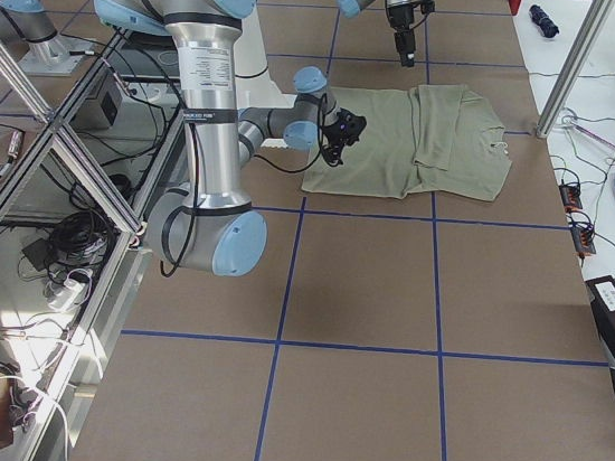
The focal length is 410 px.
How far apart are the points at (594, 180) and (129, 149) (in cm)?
239.2
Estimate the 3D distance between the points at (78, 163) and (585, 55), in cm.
187.1
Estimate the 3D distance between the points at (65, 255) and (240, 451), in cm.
159.4
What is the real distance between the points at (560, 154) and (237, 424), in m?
1.389
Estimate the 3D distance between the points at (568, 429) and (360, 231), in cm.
70.0
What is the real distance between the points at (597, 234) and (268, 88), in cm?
115.8
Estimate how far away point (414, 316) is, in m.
1.062
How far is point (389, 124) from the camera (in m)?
1.468
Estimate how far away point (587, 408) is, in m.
0.933
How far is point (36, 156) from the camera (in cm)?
147.0
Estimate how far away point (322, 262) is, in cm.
115.1
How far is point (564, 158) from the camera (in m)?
1.526
